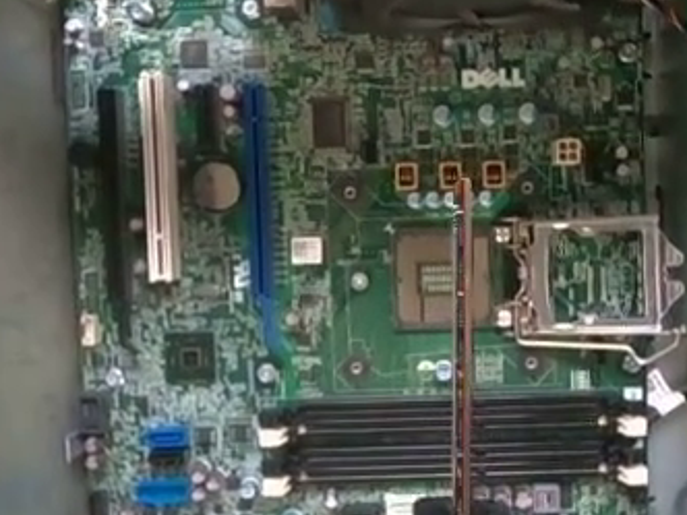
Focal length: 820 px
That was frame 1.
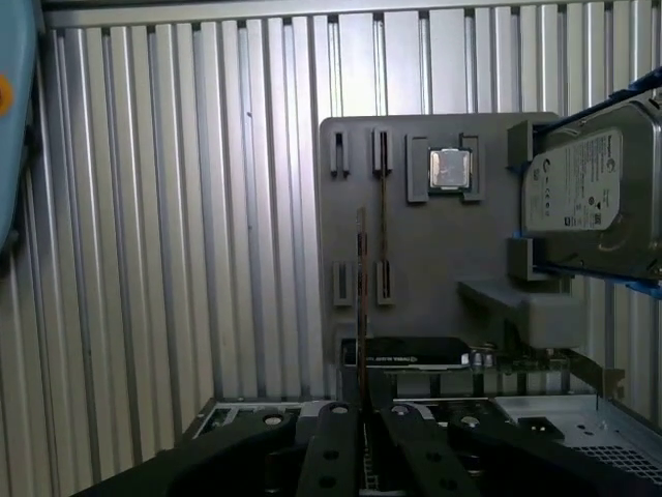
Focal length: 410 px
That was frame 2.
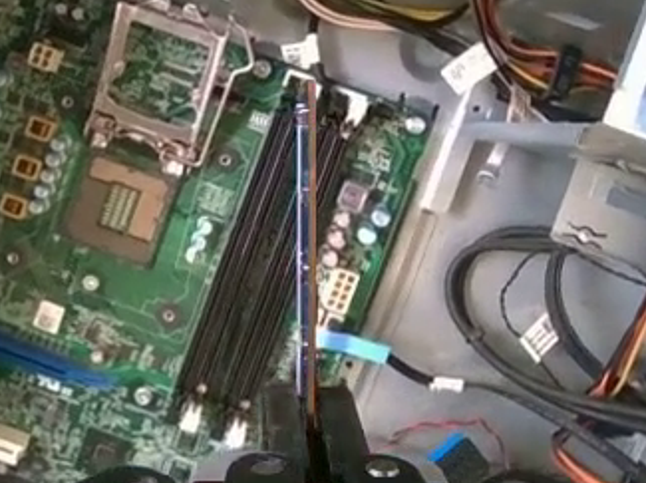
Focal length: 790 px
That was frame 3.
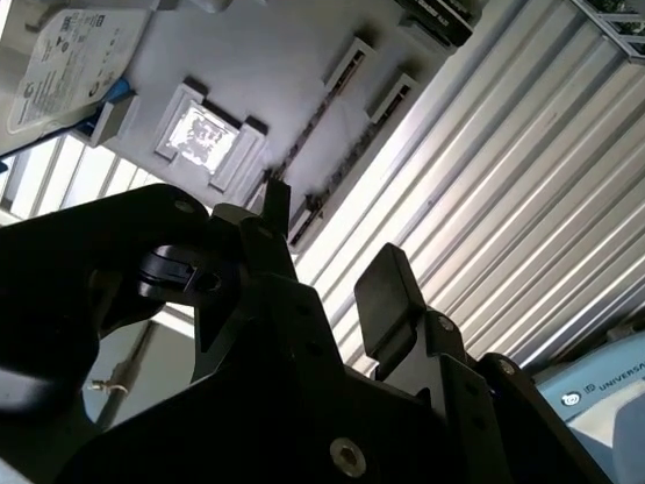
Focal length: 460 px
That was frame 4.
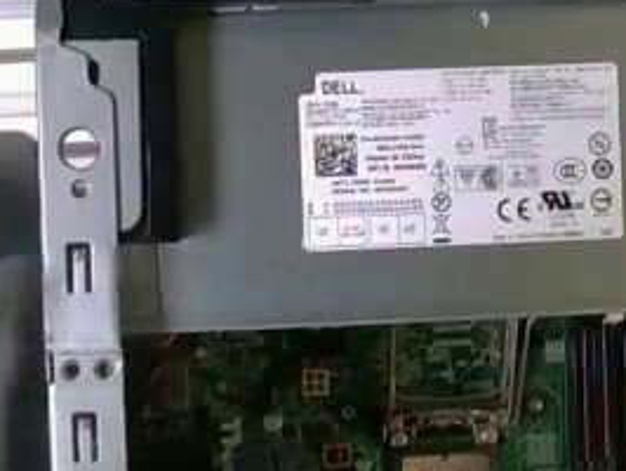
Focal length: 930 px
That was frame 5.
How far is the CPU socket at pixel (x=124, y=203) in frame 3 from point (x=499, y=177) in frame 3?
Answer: The actual distance between the CPU socket at pixel (x=124, y=203) in frame 3 and point (x=499, y=177) in frame 3 is close to 17.3 centimeters.
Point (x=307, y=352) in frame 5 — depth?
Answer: From where the picture was taken, point (x=307, y=352) in frame 5 is about 37.0 centimeters away.
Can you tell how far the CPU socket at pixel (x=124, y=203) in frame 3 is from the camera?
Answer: The depth of the CPU socket at pixel (x=124, y=203) in frame 3 is 34.7 centimeters.
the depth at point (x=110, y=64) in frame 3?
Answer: From the lens, point (x=110, y=64) in frame 3 is about 32.2 centimeters away.
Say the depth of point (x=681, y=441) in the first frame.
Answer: The distance from the camera to point (x=681, y=441) in the first frame is 35.2 centimeters.
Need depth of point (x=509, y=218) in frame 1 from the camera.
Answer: The range from the camera to point (x=509, y=218) in frame 1 is 33.9 centimeters.
